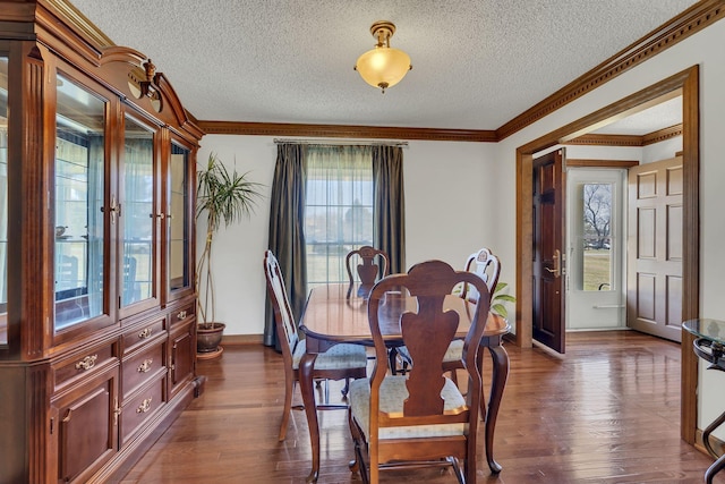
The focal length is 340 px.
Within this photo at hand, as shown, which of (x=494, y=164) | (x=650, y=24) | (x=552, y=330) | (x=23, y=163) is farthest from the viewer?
(x=494, y=164)

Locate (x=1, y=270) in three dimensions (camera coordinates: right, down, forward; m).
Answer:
(-1.44, 0.11, 1.37)

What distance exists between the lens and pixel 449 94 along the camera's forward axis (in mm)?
3213

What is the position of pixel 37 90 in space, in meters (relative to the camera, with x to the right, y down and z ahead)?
(-1.23, -0.58, 1.30)

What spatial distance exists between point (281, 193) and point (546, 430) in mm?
3282

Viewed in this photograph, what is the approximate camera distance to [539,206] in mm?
3906

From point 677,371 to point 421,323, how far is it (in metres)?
3.40

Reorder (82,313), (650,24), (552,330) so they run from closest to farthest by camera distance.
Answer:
1. (82,313)
2. (650,24)
3. (552,330)

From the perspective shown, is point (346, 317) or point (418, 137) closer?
point (346, 317)

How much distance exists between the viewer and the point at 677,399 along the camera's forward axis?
8.71ft

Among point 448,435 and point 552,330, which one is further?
point 552,330

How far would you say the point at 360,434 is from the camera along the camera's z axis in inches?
65.1

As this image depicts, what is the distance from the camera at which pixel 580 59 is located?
8.41 ft

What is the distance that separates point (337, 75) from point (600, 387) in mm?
3399

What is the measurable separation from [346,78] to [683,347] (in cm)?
304

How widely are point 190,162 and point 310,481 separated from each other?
2.39m

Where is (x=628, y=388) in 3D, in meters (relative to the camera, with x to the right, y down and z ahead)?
(2.21, 1.22, 2.86)

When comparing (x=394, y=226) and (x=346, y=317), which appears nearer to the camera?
(x=346, y=317)

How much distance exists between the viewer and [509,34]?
223cm

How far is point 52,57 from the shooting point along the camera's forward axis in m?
1.36

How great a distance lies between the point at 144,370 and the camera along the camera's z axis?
6.63ft

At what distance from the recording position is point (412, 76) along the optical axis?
2.84m

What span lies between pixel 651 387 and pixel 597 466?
1498 millimetres
